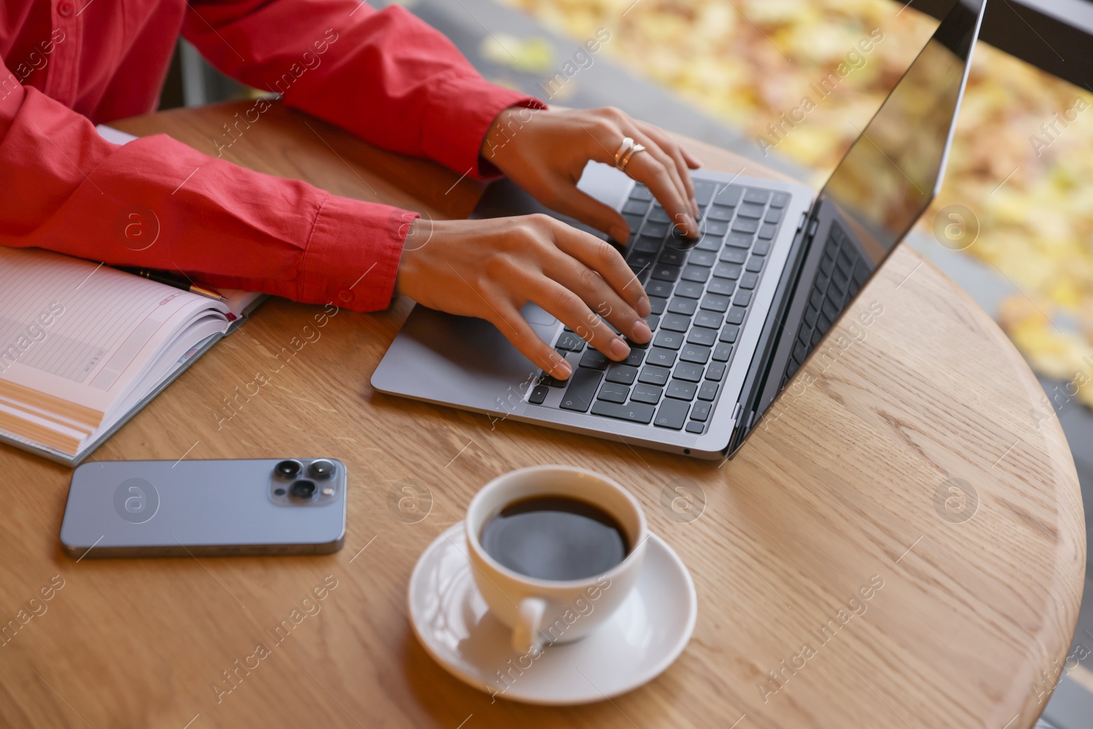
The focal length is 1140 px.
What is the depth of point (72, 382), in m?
0.685
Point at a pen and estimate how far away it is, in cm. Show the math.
Position in the image: (173, 281)
Edge pixels: (112, 267), (227, 300)
Span in the image = sqrt((227 - 112)^2 + (300 - 267)^2) = 120 px
Actual span ≈ 8.0 cm
Distance = focal length * actual span / span in the image = 1140 * 8.0 / 120 = 76.0 cm
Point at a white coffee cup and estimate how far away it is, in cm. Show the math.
Position in the image: (553, 597)
Edge pixels: (535, 652), (566, 466)
Span in the image = sqrt((566 - 535)^2 + (652 - 466)^2) = 189 px
Actual span ≈ 9.0 cm
Distance = focal length * actual span / span in the image = 1140 * 9.0 / 189 = 54.3 cm
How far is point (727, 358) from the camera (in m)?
0.734
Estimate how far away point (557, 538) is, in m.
0.570
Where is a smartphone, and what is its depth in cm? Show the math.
Position in the image: (205, 508)
Edge pixels: (65, 513), (343, 502)
Span in the image = sqrt((343 - 65)^2 + (513 - 502)^2) = 278 px
Actual span ≈ 15.4 cm
Distance = focal length * actual span / span in the image = 1140 * 15.4 / 278 = 63.2 cm
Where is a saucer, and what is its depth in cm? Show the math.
Position in the image: (557, 663)
Edge pixels: (410, 622), (690, 637)
Span in the image = sqrt((690 - 410)^2 + (637 - 622)^2) = 280 px
Actual span ≈ 14.0 cm
Distance = focal length * actual span / span in the image = 1140 * 14.0 / 280 = 57.0 cm
